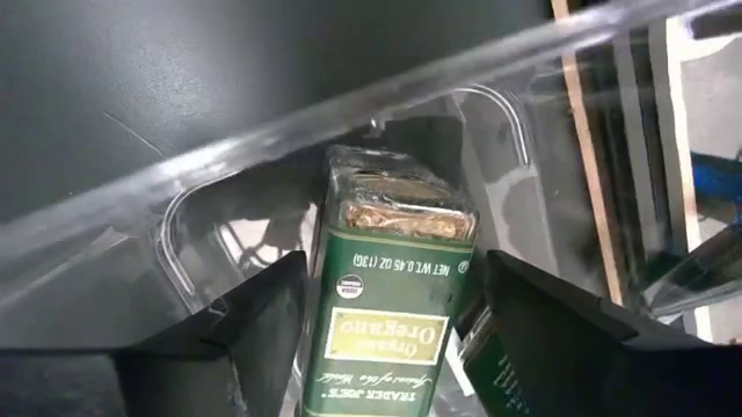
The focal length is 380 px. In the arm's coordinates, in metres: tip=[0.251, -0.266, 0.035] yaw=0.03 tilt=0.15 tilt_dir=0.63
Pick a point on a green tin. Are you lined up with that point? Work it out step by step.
Green tin: pixel (395, 278)
Spot straight below the gripper: (405, 269)
Offset right in the image ≈ -0.007 m
Offset up in the image ≈ 0.007 m (measured parallel to the ground, though from here the point appears below the landing spot)
Image right, in the arm's axes = (cos(yaw), sin(yaw)) = (cos(0.03), sin(0.03)) = (1.000, 0.030)
Image up, in the arm's axes = (-sin(yaw), cos(yaw)) = (-0.030, 1.000)
Move = offset right × image right + offset up × image up = -0.007 × (1.000, 0.030) + 0.007 × (-0.030, 1.000) = (-0.007, 0.007) m
Goal = tip + move = (0.251, -0.266) + (-0.007, 0.007) = (0.244, -0.259) m
Length of the move = √((-0.007)² + 0.007²) = 0.010 m
Lined up (within 0.02 m)? 0.010 < 0.02, so yes
